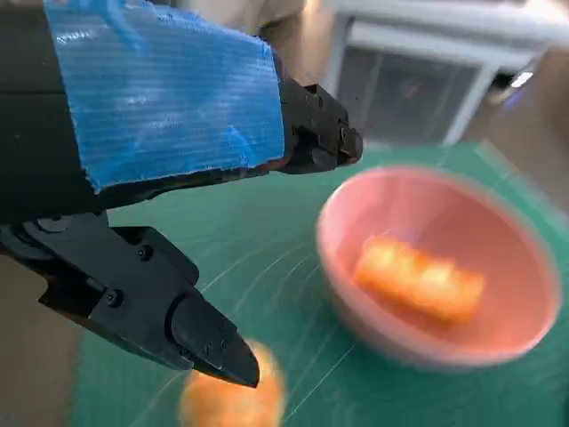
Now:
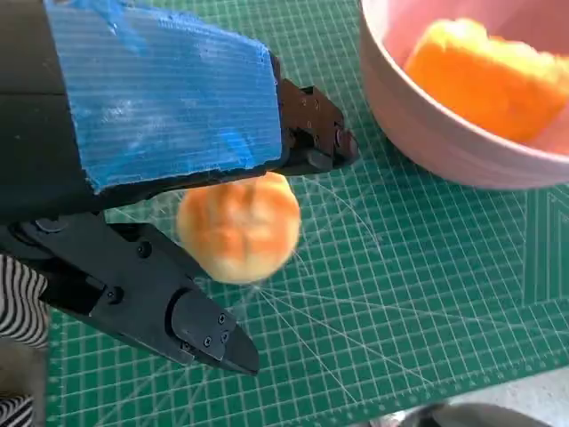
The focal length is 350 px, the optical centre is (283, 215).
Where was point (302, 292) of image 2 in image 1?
out of view
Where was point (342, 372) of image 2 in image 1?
out of view
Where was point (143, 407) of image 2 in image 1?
out of view
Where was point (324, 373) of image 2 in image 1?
out of view
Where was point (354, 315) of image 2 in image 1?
out of view
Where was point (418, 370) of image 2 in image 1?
out of view
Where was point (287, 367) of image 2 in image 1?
out of view
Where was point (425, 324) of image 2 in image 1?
out of view
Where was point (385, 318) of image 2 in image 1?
out of view
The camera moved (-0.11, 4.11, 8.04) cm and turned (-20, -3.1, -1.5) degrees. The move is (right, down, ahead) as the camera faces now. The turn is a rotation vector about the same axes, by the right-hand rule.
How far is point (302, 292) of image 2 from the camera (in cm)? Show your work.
Match in image 1: out of view, so can't triangulate
Depth ≈ 22.2 cm
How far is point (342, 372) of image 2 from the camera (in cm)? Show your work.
Match in image 1: out of view, so can't triangulate
Depth ≈ 20.4 cm
